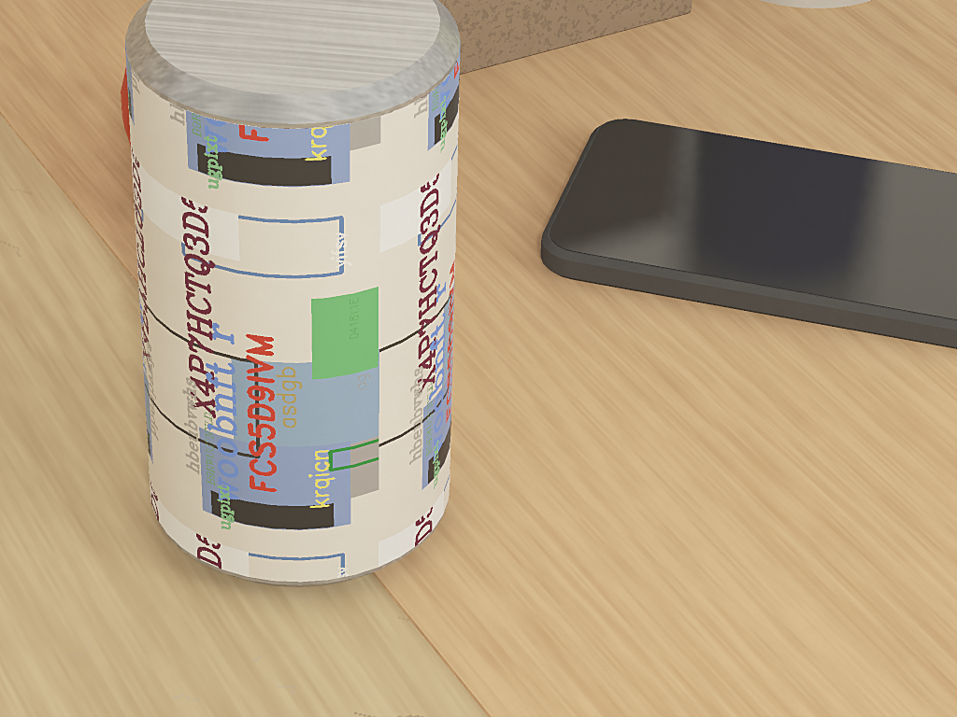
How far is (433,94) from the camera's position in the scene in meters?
0.539

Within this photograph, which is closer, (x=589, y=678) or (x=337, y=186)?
(x=337, y=186)

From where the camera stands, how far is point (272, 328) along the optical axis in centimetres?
55.3

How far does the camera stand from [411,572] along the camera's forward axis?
602mm

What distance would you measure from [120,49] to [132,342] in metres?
0.140

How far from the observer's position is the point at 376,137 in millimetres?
532

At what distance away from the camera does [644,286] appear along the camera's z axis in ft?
2.257

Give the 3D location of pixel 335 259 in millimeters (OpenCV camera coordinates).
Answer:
(-28, -19, 545)

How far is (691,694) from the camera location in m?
0.574

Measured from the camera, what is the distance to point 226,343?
558mm

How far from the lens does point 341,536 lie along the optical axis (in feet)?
1.923

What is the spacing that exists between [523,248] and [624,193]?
3.0cm

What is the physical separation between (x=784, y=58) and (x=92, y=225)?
0.677 ft

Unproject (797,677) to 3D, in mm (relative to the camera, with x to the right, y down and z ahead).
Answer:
(66, 66, 579)

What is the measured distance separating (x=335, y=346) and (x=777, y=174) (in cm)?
20.1

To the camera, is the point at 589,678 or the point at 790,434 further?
the point at 790,434

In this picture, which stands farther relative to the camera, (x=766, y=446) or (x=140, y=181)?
(x=766, y=446)

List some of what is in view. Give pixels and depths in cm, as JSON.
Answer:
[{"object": "can", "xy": [296, 277], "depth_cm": 54.5}]
